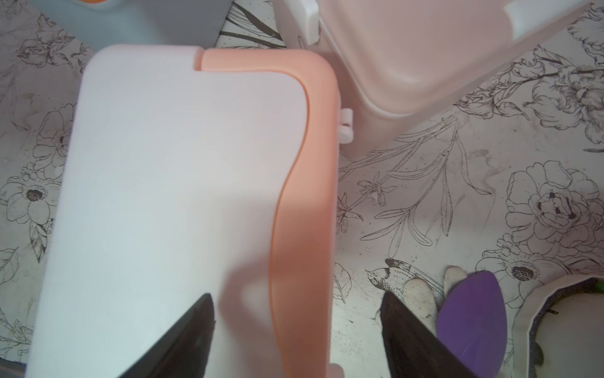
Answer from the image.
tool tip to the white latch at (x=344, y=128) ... 9cm
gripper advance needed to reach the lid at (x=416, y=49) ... 7cm
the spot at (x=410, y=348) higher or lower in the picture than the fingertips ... lower
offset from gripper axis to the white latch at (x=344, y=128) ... 3cm to the right, 6cm up
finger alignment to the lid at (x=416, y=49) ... 6cm to the right, 10cm up
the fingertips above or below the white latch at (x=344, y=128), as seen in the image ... below
